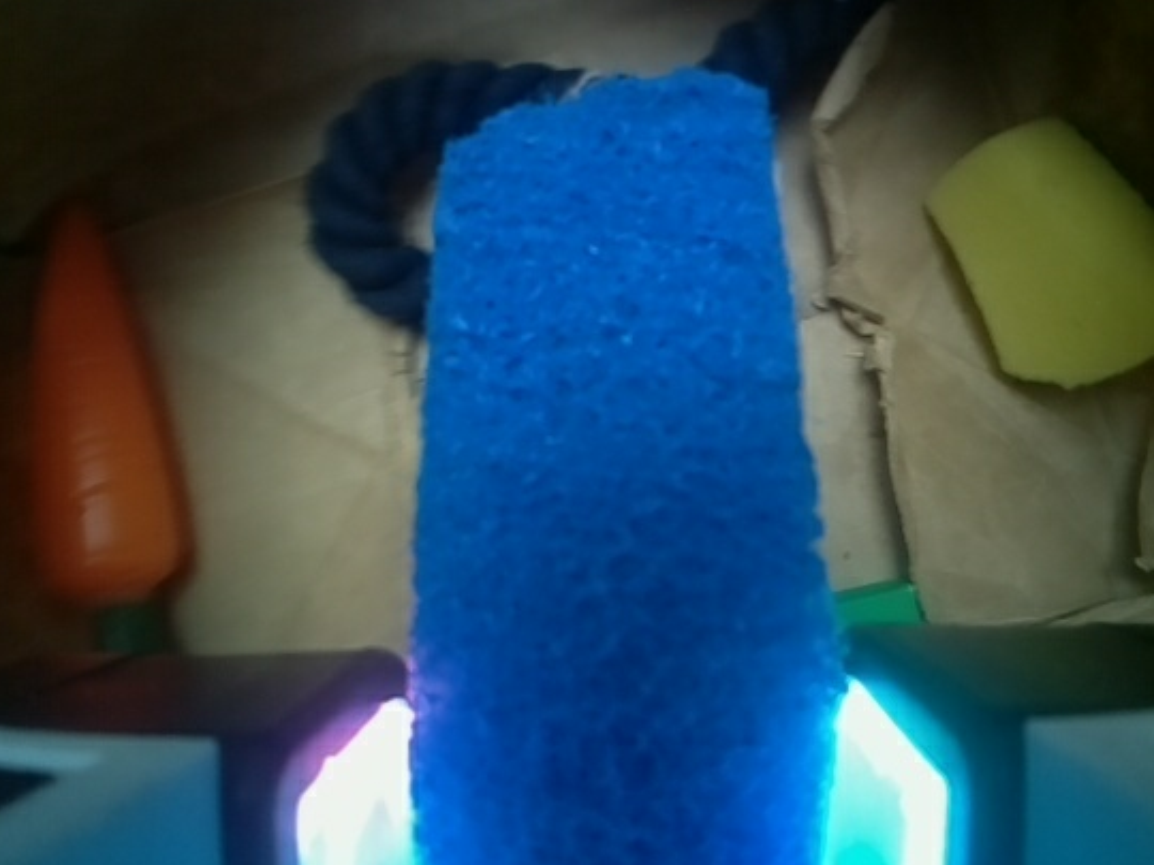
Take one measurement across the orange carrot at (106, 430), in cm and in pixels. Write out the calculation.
True span ≈ 3.2 cm
Edges: (20, 442), (170, 422)
Span in pixels = sqrt((170 - 20)^2 + (442 - 422)^2) = 151 px
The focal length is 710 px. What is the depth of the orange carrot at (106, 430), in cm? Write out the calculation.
Distance = focal length * true span / span in pixels = 710 * 3.2 / 151 = 15.0 cm
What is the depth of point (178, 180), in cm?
16.7
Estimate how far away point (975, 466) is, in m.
0.159
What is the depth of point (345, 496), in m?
0.168
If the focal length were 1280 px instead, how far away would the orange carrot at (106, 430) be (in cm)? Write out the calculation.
Distance = focal length * true span / span in pixels = 1280 * 3.2 / 151 = 27.1 cm
